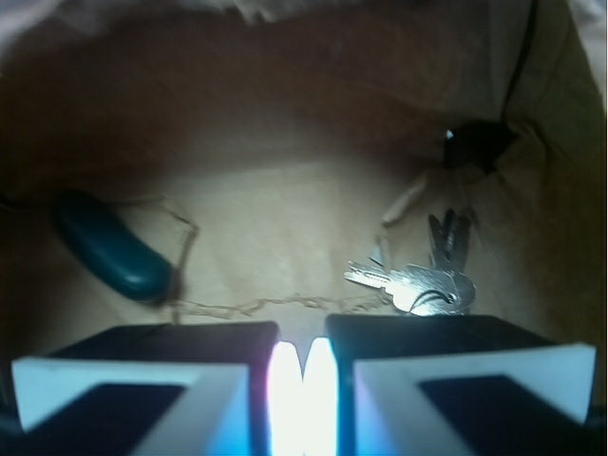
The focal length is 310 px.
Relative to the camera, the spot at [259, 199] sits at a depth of 16.9 cm.
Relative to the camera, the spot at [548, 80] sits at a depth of 8.3 cm.
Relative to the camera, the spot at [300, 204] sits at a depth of 16.8 cm.
